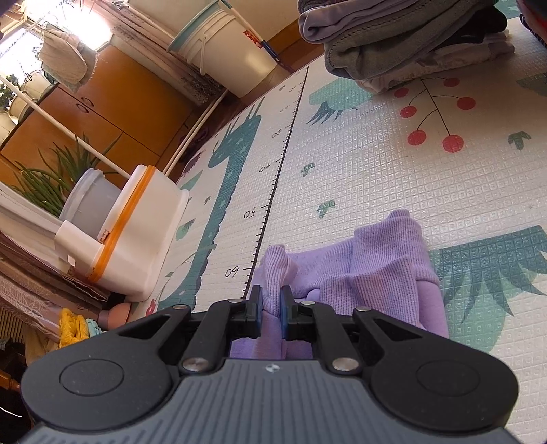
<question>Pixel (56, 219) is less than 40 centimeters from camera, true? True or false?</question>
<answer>False.</answer>
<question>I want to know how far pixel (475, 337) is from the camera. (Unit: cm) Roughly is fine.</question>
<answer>Close to 11 centimeters.</answer>
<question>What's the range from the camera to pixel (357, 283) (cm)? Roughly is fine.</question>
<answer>The camera is 15 centimeters from pixel (357, 283).</answer>
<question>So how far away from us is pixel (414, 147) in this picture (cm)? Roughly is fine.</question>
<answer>Close to 22 centimeters.</answer>
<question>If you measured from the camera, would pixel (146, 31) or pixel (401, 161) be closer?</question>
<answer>Looks like pixel (401, 161).</answer>
